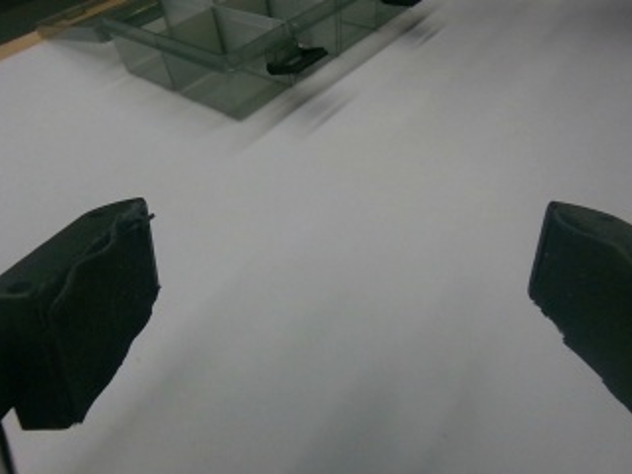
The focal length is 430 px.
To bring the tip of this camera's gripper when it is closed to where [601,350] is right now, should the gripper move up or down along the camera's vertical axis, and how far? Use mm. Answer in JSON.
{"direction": "down", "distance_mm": 19}

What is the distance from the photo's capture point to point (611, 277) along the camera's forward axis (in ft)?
0.25

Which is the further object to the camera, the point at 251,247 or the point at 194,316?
the point at 251,247

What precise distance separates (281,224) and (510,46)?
21.8 cm

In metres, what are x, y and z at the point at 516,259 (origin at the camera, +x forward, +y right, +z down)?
(0.172, 0.081, 0.009)

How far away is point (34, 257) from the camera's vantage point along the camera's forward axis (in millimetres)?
72

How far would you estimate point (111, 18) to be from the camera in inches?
11.50

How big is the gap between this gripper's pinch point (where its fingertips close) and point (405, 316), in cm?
6.0

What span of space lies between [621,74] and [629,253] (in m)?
0.25

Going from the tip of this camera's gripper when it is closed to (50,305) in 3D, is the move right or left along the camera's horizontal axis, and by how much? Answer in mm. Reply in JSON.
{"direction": "left", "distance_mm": 49}

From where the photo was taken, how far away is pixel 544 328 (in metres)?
0.15

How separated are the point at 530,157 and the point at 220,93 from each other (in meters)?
0.18

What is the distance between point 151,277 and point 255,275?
8.9 centimetres

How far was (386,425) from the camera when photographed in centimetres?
13.4

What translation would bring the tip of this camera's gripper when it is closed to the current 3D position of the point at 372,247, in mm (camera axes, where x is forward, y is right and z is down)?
(72, 15, 3)

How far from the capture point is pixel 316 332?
159 millimetres

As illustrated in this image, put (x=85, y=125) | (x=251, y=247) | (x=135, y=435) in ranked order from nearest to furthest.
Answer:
(x=135, y=435), (x=251, y=247), (x=85, y=125)

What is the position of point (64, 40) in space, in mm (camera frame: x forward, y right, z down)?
(371, -221, -172)

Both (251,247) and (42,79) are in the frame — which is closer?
(251,247)

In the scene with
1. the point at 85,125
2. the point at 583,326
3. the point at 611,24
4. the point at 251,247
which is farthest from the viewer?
the point at 611,24

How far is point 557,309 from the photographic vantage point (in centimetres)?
8.8

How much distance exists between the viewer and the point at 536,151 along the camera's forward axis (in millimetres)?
217

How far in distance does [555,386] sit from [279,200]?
5.35 inches

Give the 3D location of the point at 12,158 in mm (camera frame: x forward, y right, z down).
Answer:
(255, -183, -47)

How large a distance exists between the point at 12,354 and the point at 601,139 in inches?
10.08

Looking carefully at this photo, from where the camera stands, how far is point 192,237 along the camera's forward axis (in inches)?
7.76

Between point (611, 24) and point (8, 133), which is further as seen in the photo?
point (611, 24)
